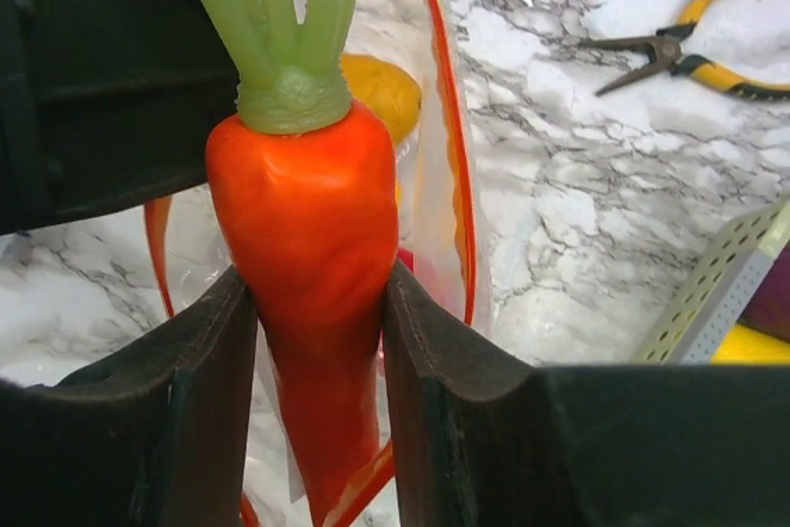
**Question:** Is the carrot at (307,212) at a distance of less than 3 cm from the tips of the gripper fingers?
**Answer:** Nope

